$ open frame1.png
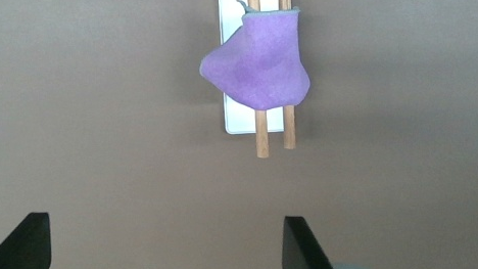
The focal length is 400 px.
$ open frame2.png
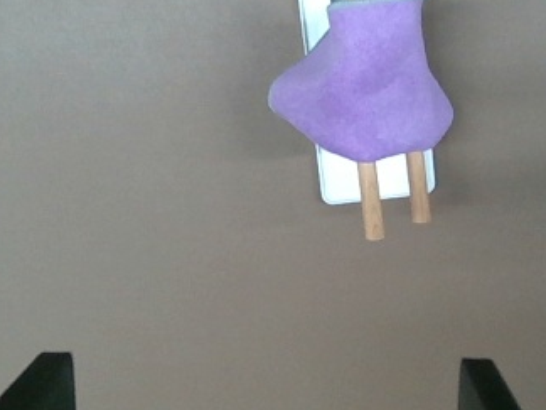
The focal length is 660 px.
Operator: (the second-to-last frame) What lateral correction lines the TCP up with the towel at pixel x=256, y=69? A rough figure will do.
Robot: Right: 85 millimetres
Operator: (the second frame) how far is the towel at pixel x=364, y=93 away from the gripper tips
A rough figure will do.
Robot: 322 millimetres
